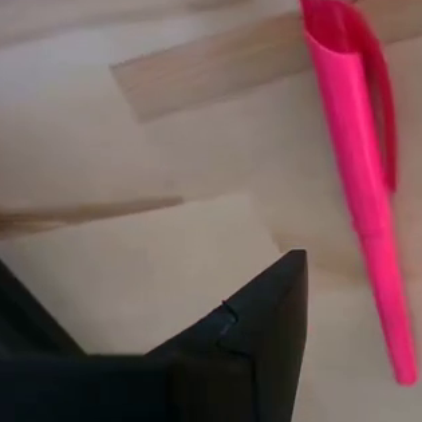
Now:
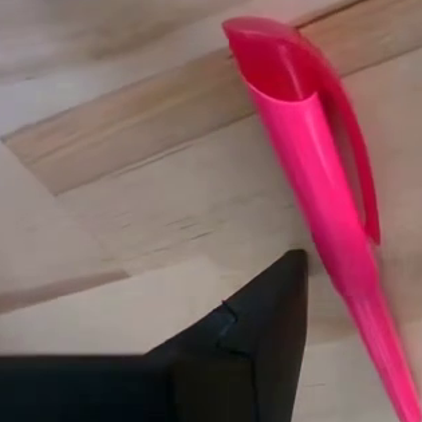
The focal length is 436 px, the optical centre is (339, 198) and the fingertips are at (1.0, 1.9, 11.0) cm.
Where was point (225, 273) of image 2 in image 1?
[265, 209]
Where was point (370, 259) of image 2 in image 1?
[386, 214]
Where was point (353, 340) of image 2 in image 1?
[363, 295]
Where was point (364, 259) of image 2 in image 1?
[381, 214]
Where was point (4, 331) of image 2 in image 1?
[71, 244]
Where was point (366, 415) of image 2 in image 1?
[367, 373]
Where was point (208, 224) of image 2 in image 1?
[256, 162]
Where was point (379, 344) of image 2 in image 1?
[386, 304]
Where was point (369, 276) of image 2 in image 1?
[384, 232]
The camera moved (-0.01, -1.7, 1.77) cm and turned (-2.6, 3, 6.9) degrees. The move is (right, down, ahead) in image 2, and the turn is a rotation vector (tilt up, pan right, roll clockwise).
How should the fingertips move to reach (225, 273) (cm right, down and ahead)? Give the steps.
Same point in image 1: (265, 209)
Lens distortion: small
With the camera's turn undone = (265, 209) rotated by (2.6, -3, -6.9) degrees = (242, 200)
Disparity in y = 200 − 273 = -73 px
Pixels from centre = 200 − 198 = 2 px
Depth = (focal length × move down − pixels from centre × move ahead) / disparity = (436 × (-1.7) − 2 × 1.77) / (-73) = (-741.2 − 3.54) / (-73) = -744.74 / (-73) = 10.2 cm
Right of the camera = (x − centre x) × depth / focal length = (225 − 339) × 10.2 / 436 = -2.7 cm
Down from the camera = (y − centre y) × depth / focal length = (273 − 198) × 10.2 / 436 = 1.8 cm
Offset = (right, down, depth) − fingertips = (-2.7, 1.8, 10.2) − (1.0, 1.9, 11.0) = (-3.7, -0.1, -0.8) cm
Is that point where the fingertips would close? maybe
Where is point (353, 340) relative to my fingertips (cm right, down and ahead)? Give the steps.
Same point in image 1: (363, 295)
Lens distortion: small
With the camera's turn undone = (363, 295) rotated by (2.6, -3, -6.9) degrees = (350, 272)
Disparity in y = 272 − 340 = -68 px
Pixels from centre = 272 − 198 = 74 px
Depth = (focal length × move down − pixels from centre × move ahead) / disparity = (436 × (-1.7) − 74 × 1.77) / (-68) = (-741.2 − 130.98) / (-68) = -872.18 / (-68) = 12.8 cm
Right of the camera = (x − centre x) × depth / focal length = (353 − 339) × 12.8 / 436 = 0.4 cm
Down from the camera = (y − centre y) × depth / focal length = (340 − 198) × 12.8 / 436 = 4.2 cm
Offset = (right, down, depth) − fingertips = (0.4, 4.2, 12.8) − (1.0, 1.9, 11.0) = (-0.6, 2.3, 1.8) cm
Is that point where the fingertips would close? no
